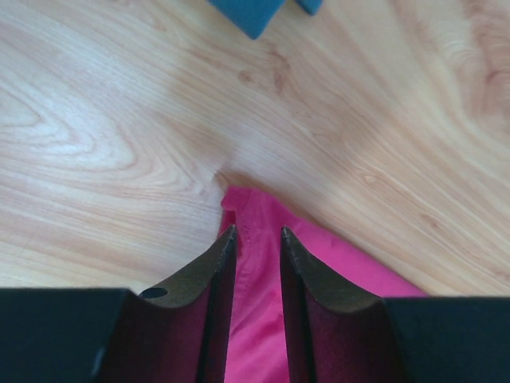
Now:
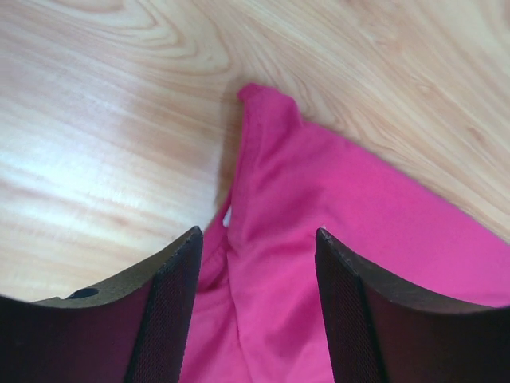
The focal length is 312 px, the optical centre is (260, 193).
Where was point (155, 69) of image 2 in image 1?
[47, 166]
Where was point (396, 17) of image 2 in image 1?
[337, 108]
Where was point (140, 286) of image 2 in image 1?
on the gripper
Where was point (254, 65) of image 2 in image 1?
[166, 160]
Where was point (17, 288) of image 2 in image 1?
out of view
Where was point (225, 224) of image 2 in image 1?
hidden
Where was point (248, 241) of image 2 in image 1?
hidden
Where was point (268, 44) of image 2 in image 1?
[181, 138]
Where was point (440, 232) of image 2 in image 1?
hidden
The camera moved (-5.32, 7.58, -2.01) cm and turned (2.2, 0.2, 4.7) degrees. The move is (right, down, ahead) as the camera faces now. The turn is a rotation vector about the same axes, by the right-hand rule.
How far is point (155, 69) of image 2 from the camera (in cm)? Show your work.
In image 1: (47, 166)
Lens distortion: small
Without the rotation = (47, 166) rotated by (-2.2, -0.2, -4.7) degrees = (45, 196)
Disparity in y = 196 - 69 = 127 px
Pixels from centre = 196 - 193 = 3 px
Depth = (focal length * move down - pixels from centre * move ahead) / disparity = (312 * 7.58 - 3 * (-2.01)) / 127 = (2364.96 - (-6.03)) / 127 = 2370.99 / 127 = 18.7 cm
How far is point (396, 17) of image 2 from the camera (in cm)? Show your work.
In image 1: (337, 108)
Lens distortion: small
Without the rotation = (337, 108) rotated by (-2.2, -0.2, -4.7) degrees = (328, 115)
Disparity in y = 115 - 17 = 98 px
Pixels from centre = 115 - 193 = -78 px
Depth = (focal length * move down - pixels from centre * move ahead) / disparity = (312 * 7.58 - (-78) * (-2.01)) / 98 = (2364.96 - 156.78) / 98 = 2208.18 / 98 = 22.5 cm
